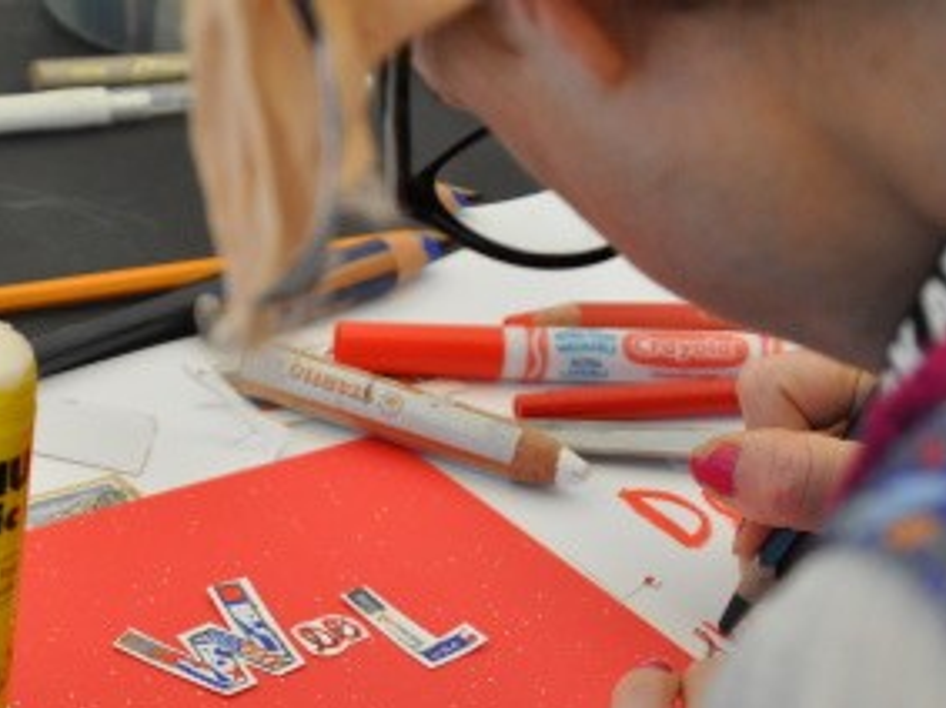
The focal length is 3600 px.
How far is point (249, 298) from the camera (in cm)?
65.2
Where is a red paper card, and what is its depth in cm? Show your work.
Position in the image: (332, 702)
Endpoints: (18, 682), (653, 629)
Apparent span = sqrt((653 - 18)^2 + (682 - 629)^2) = 637 px
Physical span ≈ 15.1 cm
Distance from the camera = focal length * physical span / apparent span = 3600 * 15.1 / 637 = 85.3 cm
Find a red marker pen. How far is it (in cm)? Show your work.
Position in the image: (546, 352)
Endpoints: (335, 348), (780, 348)
Apparent span = 780 - 335 = 445 px
Physical span ≈ 12.1 cm
Distance from the camera = focal length * physical span / apparent span = 3600 * 12.1 / 445 = 97.9 cm
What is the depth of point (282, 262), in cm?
64.3
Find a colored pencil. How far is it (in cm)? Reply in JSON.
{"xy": [172, 278], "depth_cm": 99.4}
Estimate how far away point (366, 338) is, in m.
0.970
